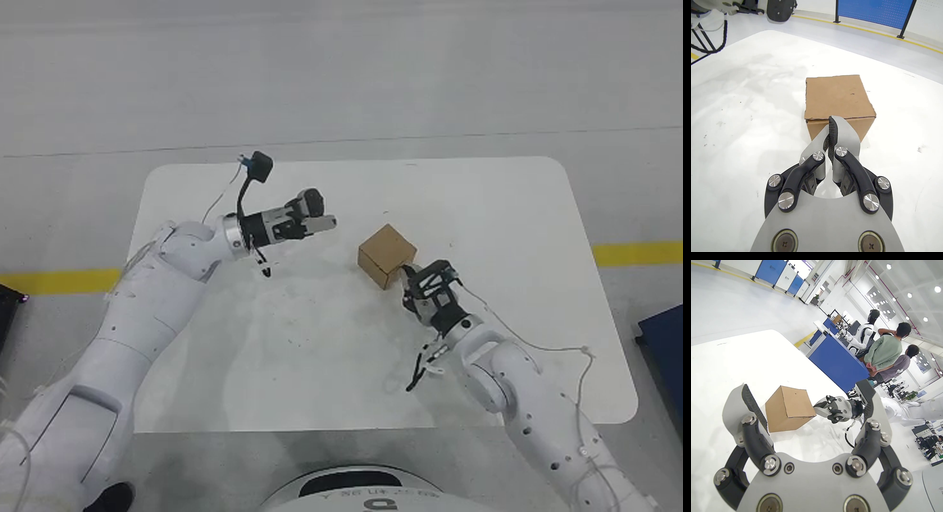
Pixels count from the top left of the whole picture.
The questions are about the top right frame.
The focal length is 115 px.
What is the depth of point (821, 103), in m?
0.139
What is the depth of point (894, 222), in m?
0.139
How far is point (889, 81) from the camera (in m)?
0.286
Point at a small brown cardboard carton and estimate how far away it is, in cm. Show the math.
Location: (838, 97)
Edge pixels: (805, 106), (874, 108)
Size in the image = √((874 − 805)² + (108 − 106)²) = 69 px
Real size ≈ 8.1 cm
Depth = focal length × real size / size in the image = 115 × 8.1 / 69 = 13.5 cm
